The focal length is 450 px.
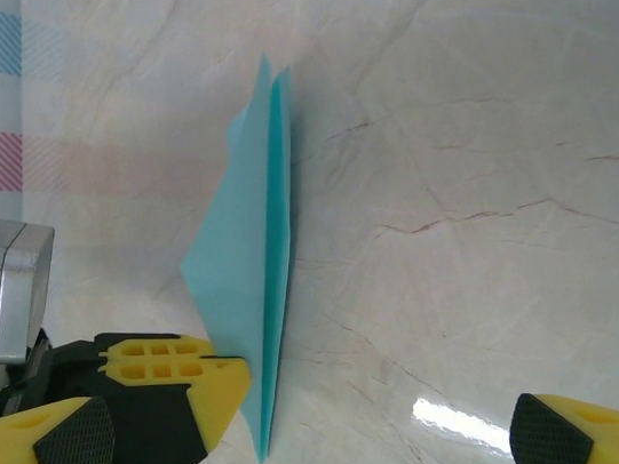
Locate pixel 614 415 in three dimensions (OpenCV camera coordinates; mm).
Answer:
(53, 32, 77)

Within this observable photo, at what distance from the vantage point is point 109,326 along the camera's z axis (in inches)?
16.15

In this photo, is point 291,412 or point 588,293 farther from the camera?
point 291,412

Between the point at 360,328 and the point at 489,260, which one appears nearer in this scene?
the point at 489,260

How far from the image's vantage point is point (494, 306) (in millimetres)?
158

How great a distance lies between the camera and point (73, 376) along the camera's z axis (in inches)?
7.17

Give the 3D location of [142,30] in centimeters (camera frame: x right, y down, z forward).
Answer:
(-13.2, -15.9, 35.7)

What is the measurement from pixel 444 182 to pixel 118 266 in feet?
1.04

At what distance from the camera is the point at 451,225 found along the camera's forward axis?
170mm

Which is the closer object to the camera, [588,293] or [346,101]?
[588,293]

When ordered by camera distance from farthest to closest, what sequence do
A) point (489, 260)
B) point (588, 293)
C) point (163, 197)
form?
point (163, 197)
point (489, 260)
point (588, 293)

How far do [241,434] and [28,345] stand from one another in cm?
15.4

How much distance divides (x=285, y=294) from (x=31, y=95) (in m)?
0.56

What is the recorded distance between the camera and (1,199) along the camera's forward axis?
675 mm

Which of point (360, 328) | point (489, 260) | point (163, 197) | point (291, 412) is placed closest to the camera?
point (489, 260)

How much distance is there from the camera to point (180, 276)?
0.32 meters

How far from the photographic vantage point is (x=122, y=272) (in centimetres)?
38.8

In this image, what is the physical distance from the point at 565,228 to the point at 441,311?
0.175 feet

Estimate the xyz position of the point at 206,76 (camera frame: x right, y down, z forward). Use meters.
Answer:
(-0.066, -0.100, 0.290)

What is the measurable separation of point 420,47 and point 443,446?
15.6 cm

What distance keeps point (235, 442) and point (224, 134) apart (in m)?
0.19

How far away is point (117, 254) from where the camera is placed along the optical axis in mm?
396

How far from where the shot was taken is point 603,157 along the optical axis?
0.443 feet
